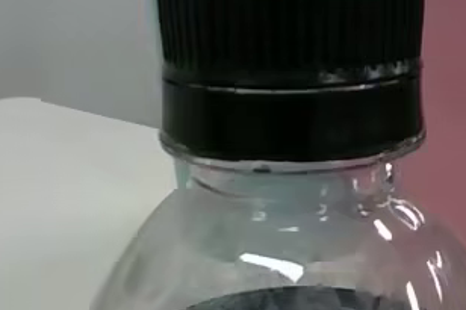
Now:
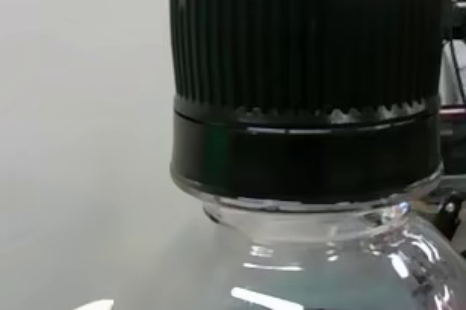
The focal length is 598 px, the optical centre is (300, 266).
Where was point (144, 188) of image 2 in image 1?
[69, 36]
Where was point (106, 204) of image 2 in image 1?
[24, 49]
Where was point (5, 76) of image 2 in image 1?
out of view
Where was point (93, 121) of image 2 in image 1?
out of view
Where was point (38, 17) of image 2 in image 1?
out of view
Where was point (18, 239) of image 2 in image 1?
out of view
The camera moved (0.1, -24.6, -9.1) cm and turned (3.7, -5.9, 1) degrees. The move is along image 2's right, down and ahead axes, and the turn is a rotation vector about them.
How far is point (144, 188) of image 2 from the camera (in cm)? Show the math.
Match in image 1: (69, 36)
Lens distortion: small
With the camera's turn undone = (69, 36) rotated by (-3.7, 5.9, -1) degrees = (138, 89)
Shift in y = 89 − 188 = -99 px
Pixels from centre = 89 − 266 = -177 px
Depth = (focal length × move down − pixels from centre × move ahead) ÷ shift = (598 × (-24.6) − (-177) × (-9.1)) ÷ (-99) = (-14710.8 − 1610.7) ÷ (-99) = -16321.5 ÷ (-99) = 164.9 cm
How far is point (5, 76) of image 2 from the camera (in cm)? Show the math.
Match in image 1: out of view, so can't triangulate
Depth ≈ 131.9 cm
